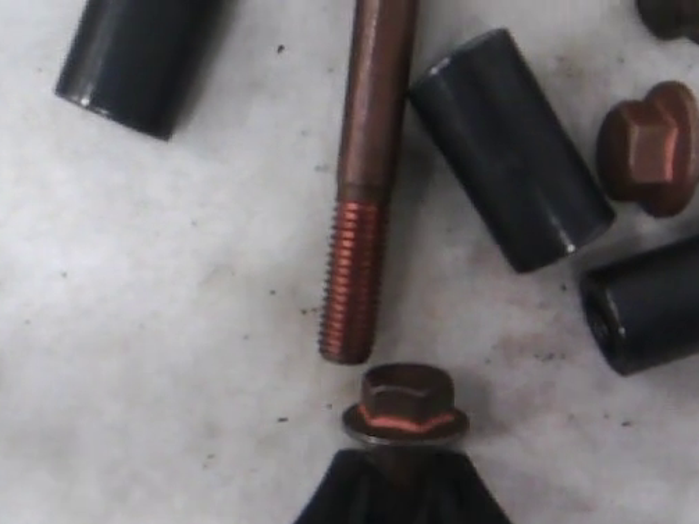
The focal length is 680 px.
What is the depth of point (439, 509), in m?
0.097
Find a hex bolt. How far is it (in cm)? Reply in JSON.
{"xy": [658, 145], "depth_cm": 9.9}
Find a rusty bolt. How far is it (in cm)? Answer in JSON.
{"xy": [407, 399], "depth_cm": 10.6}
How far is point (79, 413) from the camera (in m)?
0.119
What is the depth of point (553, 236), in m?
0.100
